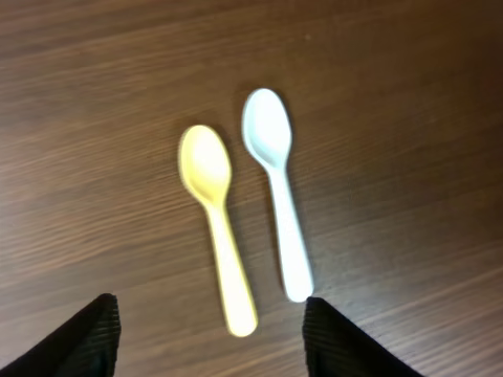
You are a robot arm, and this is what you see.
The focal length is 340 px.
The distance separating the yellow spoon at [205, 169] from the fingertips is 14.5 cm.
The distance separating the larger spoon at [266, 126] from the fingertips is 16.4 cm.
